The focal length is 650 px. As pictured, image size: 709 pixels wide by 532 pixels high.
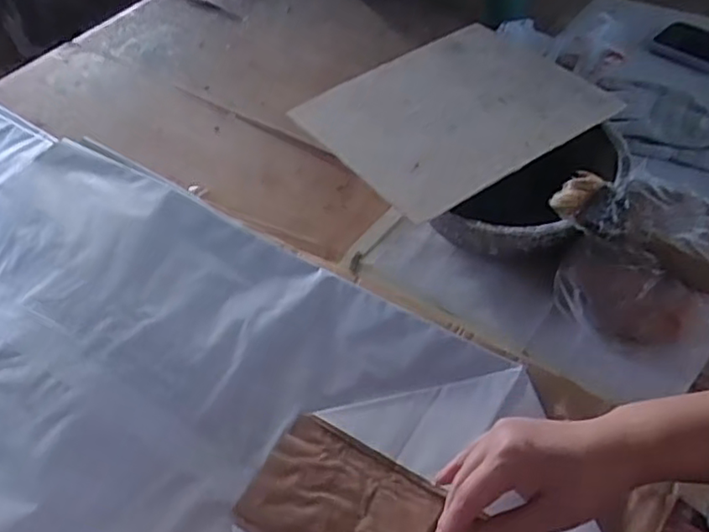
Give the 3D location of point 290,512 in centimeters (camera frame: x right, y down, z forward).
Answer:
(-4.7, 18.4, 48.8)

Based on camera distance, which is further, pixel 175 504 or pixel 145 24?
pixel 145 24

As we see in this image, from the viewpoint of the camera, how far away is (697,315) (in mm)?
515

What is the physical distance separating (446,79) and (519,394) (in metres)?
0.351

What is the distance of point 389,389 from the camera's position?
0.553 meters

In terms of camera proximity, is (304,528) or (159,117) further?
(159,117)

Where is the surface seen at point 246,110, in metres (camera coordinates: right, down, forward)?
(-0.147, -0.212, 0.893)

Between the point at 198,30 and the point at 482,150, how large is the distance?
2.186 ft

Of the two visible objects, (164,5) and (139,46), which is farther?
(164,5)

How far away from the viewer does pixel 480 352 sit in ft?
1.883

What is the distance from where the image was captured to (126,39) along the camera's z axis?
1.091 metres

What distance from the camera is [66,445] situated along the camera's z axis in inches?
20.31

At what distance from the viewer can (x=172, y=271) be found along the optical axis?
2.092ft

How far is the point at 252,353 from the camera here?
22.44 inches

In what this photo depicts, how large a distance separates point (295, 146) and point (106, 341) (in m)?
0.350

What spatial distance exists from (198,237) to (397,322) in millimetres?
227

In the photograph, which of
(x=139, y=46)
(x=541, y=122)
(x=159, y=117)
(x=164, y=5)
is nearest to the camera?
(x=541, y=122)

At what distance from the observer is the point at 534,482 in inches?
15.43

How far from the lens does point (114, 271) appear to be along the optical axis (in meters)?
0.635

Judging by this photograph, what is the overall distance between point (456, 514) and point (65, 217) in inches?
20.28

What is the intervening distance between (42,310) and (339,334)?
10.84 inches

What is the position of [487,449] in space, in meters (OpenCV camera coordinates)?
(0.085, 0.116, 0.410)

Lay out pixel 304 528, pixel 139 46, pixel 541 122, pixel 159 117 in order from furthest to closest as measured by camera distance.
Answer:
pixel 139 46
pixel 159 117
pixel 541 122
pixel 304 528
